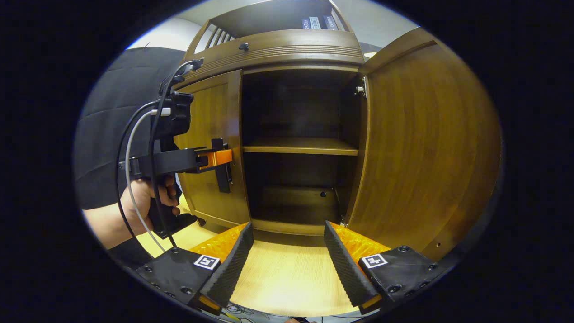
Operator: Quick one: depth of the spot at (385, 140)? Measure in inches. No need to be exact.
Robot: 8 inches
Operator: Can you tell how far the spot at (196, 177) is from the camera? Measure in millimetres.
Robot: 374 millimetres
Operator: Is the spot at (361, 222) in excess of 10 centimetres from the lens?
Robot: yes
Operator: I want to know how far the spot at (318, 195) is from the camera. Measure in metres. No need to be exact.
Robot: 0.63 metres
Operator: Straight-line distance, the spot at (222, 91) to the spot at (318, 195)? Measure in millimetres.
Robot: 585 millimetres
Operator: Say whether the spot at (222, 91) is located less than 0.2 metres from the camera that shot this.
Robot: no
